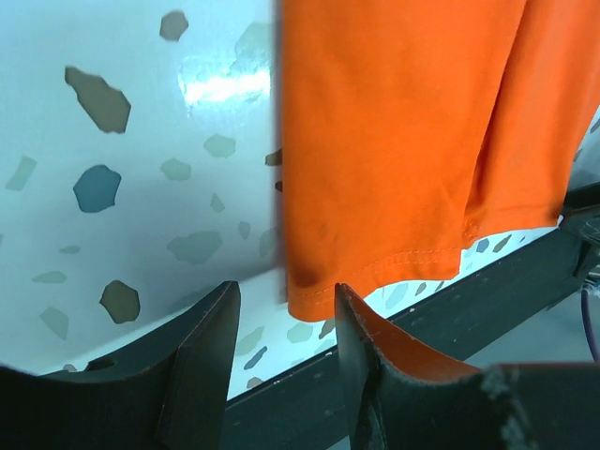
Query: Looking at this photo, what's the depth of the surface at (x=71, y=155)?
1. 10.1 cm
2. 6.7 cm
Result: 1.
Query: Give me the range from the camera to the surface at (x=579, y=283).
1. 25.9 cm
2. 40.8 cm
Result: 2.
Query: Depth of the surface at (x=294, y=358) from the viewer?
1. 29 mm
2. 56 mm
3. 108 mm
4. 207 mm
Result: 4.
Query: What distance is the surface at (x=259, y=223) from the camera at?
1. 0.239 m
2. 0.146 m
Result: 2.
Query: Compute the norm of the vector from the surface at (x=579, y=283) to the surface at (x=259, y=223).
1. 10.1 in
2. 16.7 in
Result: 2.
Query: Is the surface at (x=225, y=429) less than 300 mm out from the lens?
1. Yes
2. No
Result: 1.
